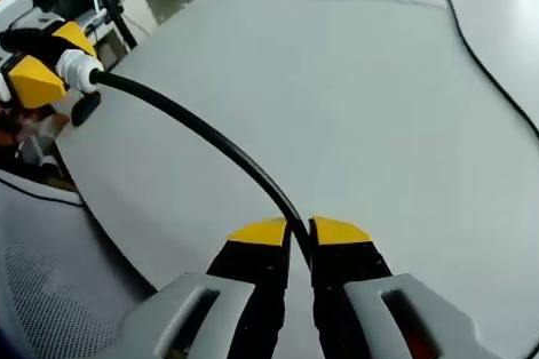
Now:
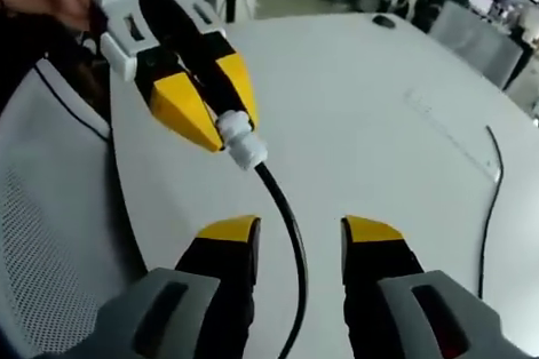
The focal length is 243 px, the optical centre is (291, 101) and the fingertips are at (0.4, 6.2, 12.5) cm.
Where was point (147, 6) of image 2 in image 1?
[5, 43]
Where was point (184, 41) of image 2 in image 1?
[32, 43]
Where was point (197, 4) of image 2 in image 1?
[40, 17]
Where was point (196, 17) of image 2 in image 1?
[39, 24]
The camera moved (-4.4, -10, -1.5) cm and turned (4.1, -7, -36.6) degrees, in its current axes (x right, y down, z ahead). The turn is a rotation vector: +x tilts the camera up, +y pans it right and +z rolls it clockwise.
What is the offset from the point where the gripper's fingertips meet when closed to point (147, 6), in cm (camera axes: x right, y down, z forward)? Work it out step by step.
Match in image 1: (5, 43)
Lens distortion: too large to triangulate
Depth ≈ 15.0 cm
Right of the camera ≈ -11.0 cm
Down from the camera ≈ -7.2 cm
Offset = (right, down, depth) − fingertips = (-11.0, -7.2, 15.0) − (0.4, 6.2, 12.5) = (-11.4, -13.4, 2.5) cm
If I closed now, would that point be between the fingertips? no
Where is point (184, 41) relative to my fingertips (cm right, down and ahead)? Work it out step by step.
Match in image 1: (32, 43)
Lens distortion: too large to triangulate
Depth ≈ 15.3 cm
Right of the camera ≈ -7.4 cm
Down from the camera ≈ -4.1 cm
Offset = (right, down, depth) − fingertips = (-7.4, -4.1, 15.3) − (0.4, 6.2, 12.5) = (-7.8, -10.3, 2.8) cm
If I closed now, would that point be between the fingertips? no
